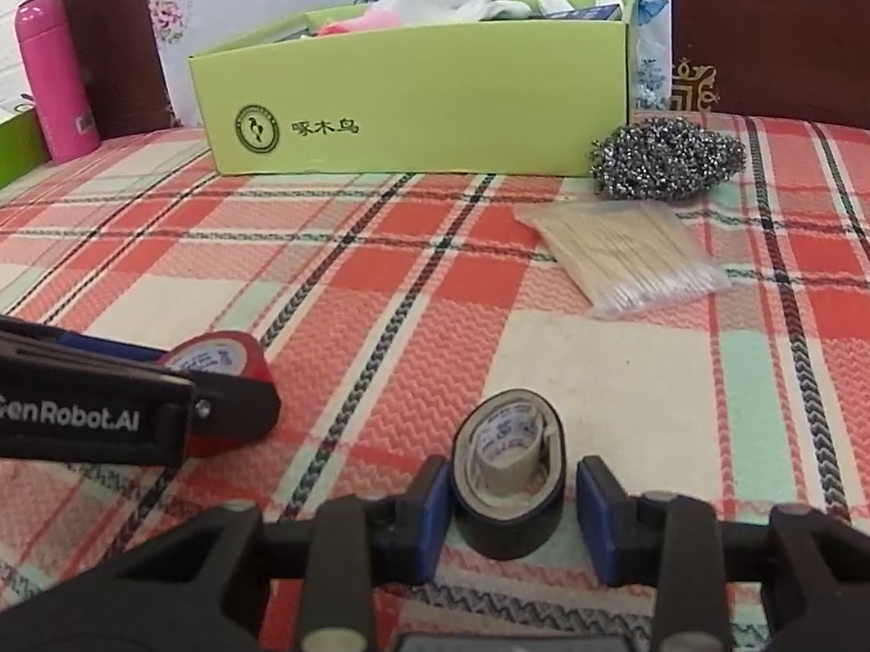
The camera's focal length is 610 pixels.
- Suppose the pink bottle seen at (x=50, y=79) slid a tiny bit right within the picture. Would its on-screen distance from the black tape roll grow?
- no
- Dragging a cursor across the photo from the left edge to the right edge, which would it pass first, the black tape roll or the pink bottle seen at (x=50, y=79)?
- the pink bottle
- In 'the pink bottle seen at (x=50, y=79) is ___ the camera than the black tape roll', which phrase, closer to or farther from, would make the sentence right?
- farther from
